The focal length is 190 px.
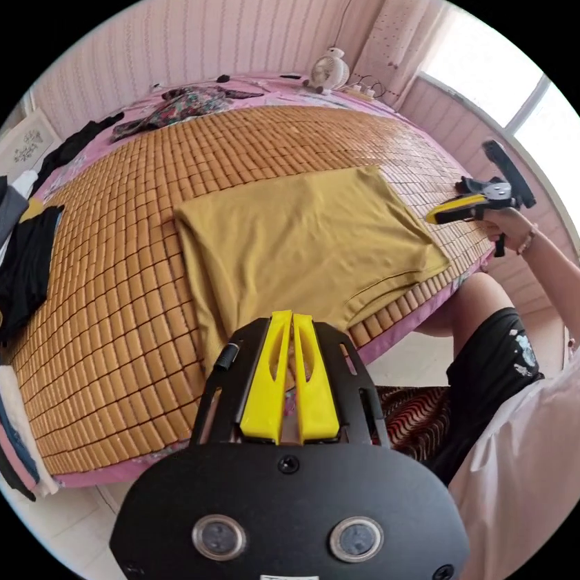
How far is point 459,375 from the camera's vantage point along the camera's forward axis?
0.933 feet

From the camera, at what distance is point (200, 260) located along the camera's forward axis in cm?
27.6

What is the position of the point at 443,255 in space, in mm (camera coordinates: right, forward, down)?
(348, 357, -88)

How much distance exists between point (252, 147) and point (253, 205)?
0.743 ft

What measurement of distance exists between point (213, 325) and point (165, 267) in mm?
124

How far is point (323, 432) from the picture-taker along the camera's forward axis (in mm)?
55

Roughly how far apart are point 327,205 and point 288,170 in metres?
0.131

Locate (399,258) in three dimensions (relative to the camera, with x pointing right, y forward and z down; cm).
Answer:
(20.7, 33.3, -6.4)

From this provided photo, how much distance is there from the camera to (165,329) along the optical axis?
0.230 metres

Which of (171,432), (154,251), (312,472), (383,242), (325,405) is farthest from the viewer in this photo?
(383,242)

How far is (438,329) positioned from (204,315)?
0.631 metres

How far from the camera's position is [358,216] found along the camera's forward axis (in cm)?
35.9

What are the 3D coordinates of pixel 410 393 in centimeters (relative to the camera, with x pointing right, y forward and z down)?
(32.4, 41.0, 27.0)

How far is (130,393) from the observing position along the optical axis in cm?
18.8

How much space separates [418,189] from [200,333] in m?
0.652

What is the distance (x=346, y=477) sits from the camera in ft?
0.118

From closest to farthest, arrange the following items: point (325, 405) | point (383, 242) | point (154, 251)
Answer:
point (325, 405) → point (154, 251) → point (383, 242)

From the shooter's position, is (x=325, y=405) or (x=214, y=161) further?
(x=214, y=161)

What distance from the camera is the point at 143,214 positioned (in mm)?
302

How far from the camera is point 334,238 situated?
1.069ft

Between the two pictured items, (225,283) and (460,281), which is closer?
(225,283)

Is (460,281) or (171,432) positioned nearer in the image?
(171,432)

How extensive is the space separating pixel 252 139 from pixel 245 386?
58.2 centimetres
